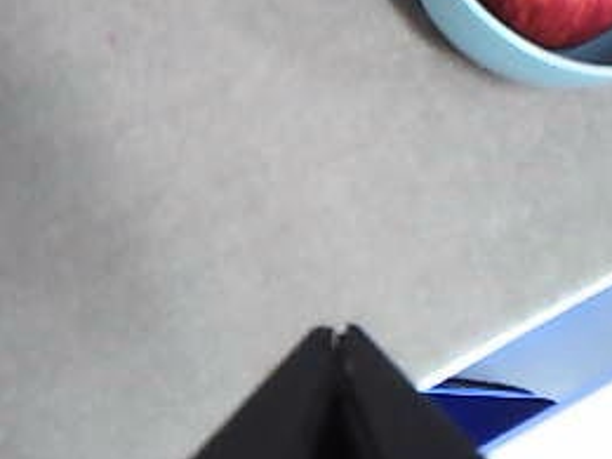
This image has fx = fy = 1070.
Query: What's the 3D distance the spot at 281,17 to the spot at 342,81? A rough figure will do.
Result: ~31 mm
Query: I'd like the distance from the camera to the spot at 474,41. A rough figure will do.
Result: ~349 mm
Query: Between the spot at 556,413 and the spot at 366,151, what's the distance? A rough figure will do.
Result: ~112 mm
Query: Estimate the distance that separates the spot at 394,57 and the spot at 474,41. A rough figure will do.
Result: ~39 mm
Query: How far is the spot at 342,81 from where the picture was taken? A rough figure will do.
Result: ~372 mm
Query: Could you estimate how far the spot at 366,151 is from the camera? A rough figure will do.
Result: ~368 mm
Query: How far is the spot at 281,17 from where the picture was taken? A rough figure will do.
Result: ~372 mm
